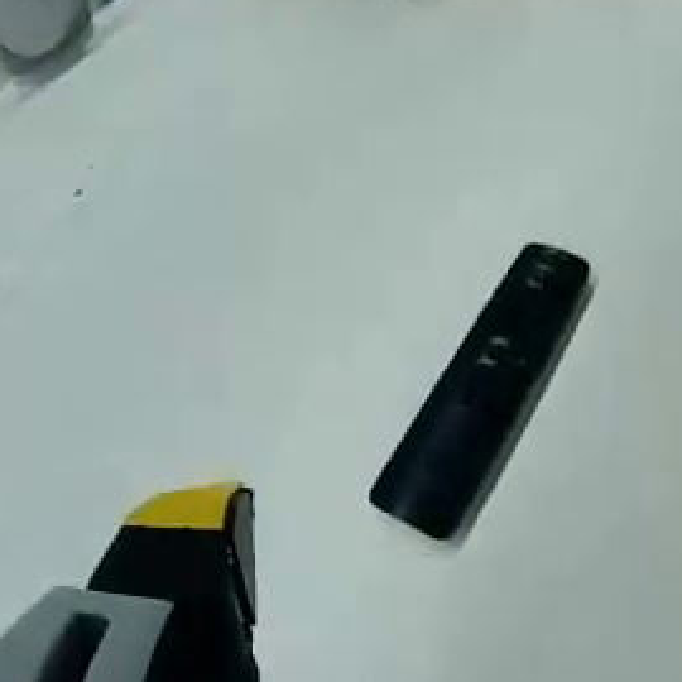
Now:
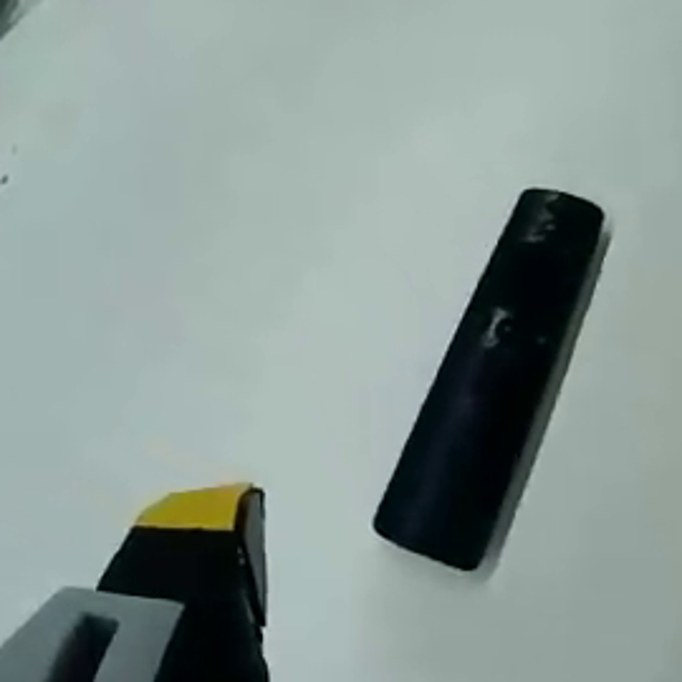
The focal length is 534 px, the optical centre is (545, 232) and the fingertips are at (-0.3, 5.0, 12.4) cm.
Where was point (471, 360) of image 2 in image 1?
[466, 376]
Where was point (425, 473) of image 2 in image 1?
[417, 460]
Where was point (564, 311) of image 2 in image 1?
[549, 342]
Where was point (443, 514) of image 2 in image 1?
[427, 493]
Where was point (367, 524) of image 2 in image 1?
[363, 496]
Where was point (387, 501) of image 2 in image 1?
[382, 479]
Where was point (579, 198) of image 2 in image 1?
[571, 253]
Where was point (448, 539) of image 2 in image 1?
[429, 514]
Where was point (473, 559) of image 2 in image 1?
[447, 531]
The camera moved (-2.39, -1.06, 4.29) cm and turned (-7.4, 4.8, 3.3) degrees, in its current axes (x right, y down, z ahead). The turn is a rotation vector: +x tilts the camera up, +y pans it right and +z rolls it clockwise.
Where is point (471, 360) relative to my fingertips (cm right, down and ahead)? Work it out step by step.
In image 1: (466, 376)
Lens distortion: small
Without the rotation = (466, 376) rotated by (7.4, -4.8, -3.3) degrees = (429, 311)
Parallax in y = 311 - 360 = -49 px
Pixels from centre = 311 - 232 = 79 px
Depth = (focal length * move down - pixels from centre * move ahead) / parallax = (534 * (-1.06) - 79 * 4.29) / (-49) = (-566.04 - 338.91) / (-49) = -904.95 / (-49) = 18.5 cm
Right of the camera = (x - centre x) * depth / focal length = (471 - 545) * 18.5 / 534 = -2.6 cm
Down from the camera = (y - centre y) * depth / focal length = (360 - 232) * 18.5 / 534 = 4.4 cm
From the fingertips = (right, down, depth) - fingertips = (-2.6, 4.4, 18.5) - (-0.3, 5.0, 12.4) = (-2.3, -0.6, 6.1) cm
Is that point where the fingertips would close? no
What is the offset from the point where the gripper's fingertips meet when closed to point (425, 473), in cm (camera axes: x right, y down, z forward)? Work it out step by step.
In image 1: (417, 460)
Lens distortion: significant, but it mostly cancels in the depth
Without the rotation = (417, 460) rotated by (7.4, -4.8, -3.3) degrees = (387, 394)
Parallax in y = 394 - 473 = -79 px
Pixels from centre = 394 - 232 = 162 px
Depth = (focal length * move down - pixels from centre * move ahead) / parallax = (534 * (-1.06) - 162 * 4.29) / (-79) = (-566.04 - 694.98) / (-79) = -1261.02 / (-79) = 16.0 cm
Right of the camera ≈ -3.9 cm
Down from the camera ≈ 7.9 cm
From the fingertips = (right, down, depth) - fingertips = (-3.9, 7.9, 16.0) - (-0.3, 5.0, 12.4) = (-3.6, 2.9, 3.6) cm
Is that point where the fingertips would close? no
